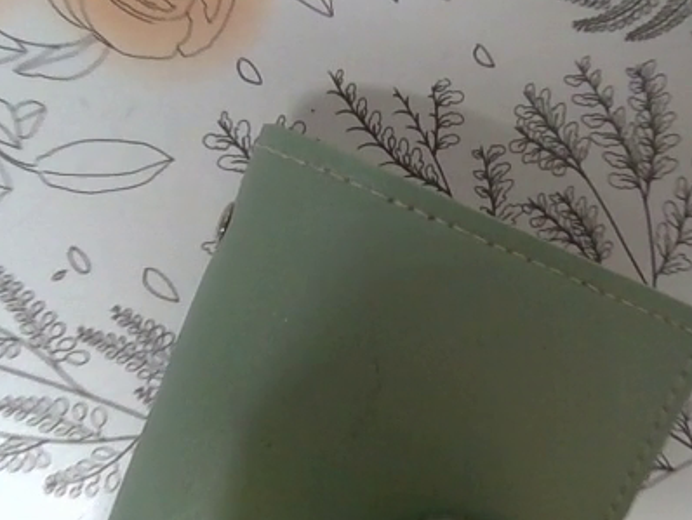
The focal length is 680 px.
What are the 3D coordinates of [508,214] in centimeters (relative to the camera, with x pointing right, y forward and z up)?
(2.8, 11.4, 0.8)

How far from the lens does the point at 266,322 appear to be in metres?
0.092

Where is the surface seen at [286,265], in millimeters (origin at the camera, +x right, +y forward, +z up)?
(-8, 91, -1)

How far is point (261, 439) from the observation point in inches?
3.67

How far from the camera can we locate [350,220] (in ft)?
0.298

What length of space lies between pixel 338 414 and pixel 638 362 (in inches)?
1.68

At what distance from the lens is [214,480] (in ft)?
0.309

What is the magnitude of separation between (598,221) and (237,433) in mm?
70

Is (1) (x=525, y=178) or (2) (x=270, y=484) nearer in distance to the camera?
(2) (x=270, y=484)

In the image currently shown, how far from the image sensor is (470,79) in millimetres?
112

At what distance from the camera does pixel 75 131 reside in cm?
11.1

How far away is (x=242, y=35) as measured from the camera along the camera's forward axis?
0.111 metres

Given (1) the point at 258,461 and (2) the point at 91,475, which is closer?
(1) the point at 258,461

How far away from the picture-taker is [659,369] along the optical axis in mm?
91

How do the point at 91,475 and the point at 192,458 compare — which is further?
the point at 91,475

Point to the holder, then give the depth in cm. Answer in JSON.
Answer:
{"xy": [411, 409], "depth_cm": 9.2}

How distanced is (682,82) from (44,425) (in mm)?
122

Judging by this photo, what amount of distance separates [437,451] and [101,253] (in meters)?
0.062
